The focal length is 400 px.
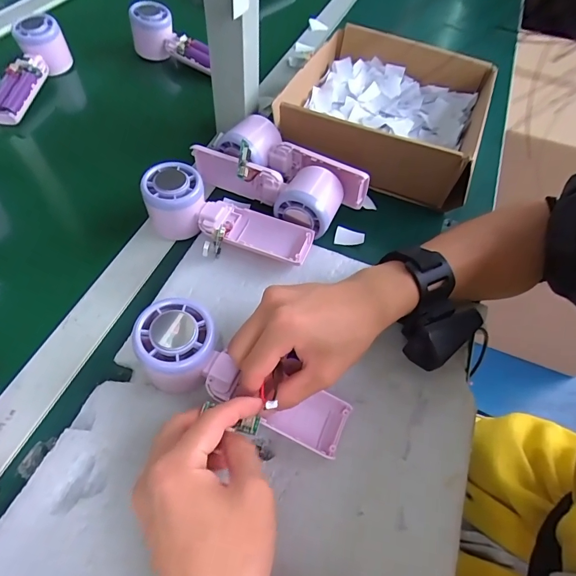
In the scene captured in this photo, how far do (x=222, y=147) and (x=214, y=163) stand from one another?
0.021 m

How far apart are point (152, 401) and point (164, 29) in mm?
516

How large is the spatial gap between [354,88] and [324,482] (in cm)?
47.7

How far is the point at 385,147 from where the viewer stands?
40.7cm

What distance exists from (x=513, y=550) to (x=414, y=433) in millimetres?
173

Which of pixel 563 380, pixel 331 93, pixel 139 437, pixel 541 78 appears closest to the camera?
pixel 139 437

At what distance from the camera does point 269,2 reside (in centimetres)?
76.6

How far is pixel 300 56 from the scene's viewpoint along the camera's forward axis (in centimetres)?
59.8

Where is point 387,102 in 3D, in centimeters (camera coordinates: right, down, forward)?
(13.3, -24.7, 52.9)

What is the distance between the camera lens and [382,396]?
318 millimetres

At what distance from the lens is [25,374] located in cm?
31.2

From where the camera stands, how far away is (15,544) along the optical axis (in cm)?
24.7

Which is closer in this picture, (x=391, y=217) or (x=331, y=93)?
(x=391, y=217)

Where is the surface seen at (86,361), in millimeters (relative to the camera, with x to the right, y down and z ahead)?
(-166, 61, 328)

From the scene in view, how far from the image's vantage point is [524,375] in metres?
1.125

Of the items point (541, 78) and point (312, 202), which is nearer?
point (312, 202)

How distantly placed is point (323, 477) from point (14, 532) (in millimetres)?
200

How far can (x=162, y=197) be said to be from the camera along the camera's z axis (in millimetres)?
358

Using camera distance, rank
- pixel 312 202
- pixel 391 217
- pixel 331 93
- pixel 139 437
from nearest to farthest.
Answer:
pixel 139 437 < pixel 312 202 < pixel 391 217 < pixel 331 93

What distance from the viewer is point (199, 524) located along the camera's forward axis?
19.3 cm

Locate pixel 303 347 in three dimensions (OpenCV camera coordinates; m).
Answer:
(0.010, 0.039, 0.261)

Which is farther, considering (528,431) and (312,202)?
(528,431)

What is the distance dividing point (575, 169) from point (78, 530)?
0.916 m
